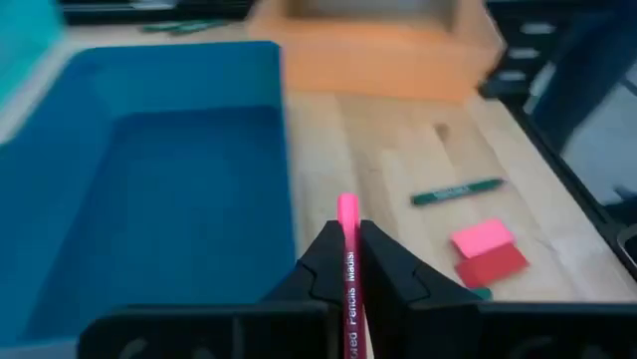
1. Need to know the nearer one: the dark blue bin at (146,210) or the pink pencil at (348,199).
the pink pencil
2. I'm about to grab the red eraser at (490,267). How wide is it?
19 mm
3. How far is the red eraser at (490,267) to the pink pencil at (348,199)?
177 mm
4. How far away from the viewer does the red eraser at (490,267) sit?
232 mm
